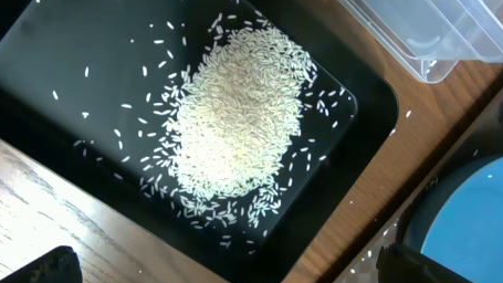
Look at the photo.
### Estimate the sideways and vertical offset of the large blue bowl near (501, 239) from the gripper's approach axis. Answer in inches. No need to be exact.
Right 11 in, down 7 in.

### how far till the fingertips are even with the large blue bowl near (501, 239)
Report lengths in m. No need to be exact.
Approx. 0.20 m.

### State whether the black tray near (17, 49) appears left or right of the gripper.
Left.

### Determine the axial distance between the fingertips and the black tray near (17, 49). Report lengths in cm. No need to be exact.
Approx. 17 cm.

